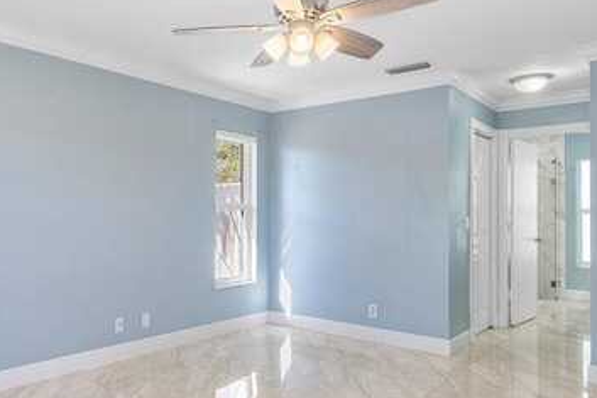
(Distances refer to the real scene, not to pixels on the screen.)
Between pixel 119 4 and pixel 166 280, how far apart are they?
97.4 inches

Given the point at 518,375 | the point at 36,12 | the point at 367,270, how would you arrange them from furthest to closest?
the point at 367,270
the point at 518,375
the point at 36,12

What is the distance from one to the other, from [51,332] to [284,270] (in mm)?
2798

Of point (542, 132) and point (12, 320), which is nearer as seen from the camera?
point (12, 320)

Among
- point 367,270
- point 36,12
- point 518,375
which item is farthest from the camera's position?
point 367,270

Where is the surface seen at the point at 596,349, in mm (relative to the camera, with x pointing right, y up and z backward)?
(2200, -1149, -4200)

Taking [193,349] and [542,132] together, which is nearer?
[193,349]

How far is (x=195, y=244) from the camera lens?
4.78 m

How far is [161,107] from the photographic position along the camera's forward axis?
4.46 metres

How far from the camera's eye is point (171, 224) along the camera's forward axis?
4520 millimetres

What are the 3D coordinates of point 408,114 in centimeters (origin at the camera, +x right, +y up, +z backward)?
(101, 81, -505)

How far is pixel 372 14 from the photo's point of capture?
2.54 m

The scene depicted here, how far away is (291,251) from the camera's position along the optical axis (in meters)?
5.65

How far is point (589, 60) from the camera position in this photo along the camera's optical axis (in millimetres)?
4323

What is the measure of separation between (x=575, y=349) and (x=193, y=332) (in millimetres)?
3656

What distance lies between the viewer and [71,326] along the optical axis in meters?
3.61

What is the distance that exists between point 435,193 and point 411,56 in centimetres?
132

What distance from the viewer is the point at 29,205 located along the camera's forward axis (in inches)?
132

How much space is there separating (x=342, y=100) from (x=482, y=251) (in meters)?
2.24

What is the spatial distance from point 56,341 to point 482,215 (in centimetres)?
452

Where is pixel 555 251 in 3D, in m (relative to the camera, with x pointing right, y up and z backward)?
(3.70, -0.79, -8.11)

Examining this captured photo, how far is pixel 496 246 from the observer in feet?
19.7
